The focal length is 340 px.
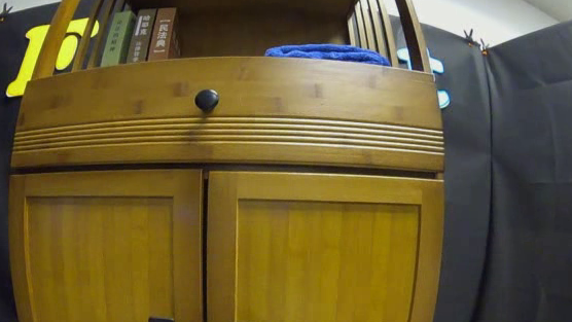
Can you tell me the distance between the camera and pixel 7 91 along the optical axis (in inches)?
27.04

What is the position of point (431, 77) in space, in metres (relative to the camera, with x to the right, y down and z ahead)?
(0.193, -0.133, 0.400)

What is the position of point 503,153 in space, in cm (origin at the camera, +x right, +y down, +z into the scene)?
(82.8, -7.5, 106.4)

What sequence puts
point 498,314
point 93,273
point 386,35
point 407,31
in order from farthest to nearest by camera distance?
point 498,314, point 386,35, point 407,31, point 93,273

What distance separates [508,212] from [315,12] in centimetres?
97.5

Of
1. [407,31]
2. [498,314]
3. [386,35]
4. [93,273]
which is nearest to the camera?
[93,273]

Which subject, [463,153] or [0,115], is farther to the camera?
[463,153]

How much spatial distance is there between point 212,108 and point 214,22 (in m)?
0.597

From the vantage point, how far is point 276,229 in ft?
1.107

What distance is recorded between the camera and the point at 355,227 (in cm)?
34.6

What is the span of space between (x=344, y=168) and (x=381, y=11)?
1.422 feet

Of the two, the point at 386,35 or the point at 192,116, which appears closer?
the point at 192,116

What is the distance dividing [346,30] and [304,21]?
4.67 inches

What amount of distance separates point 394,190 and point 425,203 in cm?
4.3

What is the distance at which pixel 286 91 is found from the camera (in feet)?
1.218

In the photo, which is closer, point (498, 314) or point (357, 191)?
point (357, 191)

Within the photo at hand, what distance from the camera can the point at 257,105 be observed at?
14.30 inches

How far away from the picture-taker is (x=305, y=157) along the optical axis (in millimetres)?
353

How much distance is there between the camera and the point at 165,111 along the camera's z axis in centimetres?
35.0

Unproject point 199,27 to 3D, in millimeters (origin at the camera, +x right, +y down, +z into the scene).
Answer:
(-217, -415, 795)

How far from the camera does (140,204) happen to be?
0.327 m

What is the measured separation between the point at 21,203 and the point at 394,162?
44.8 cm

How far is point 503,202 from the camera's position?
102.1cm
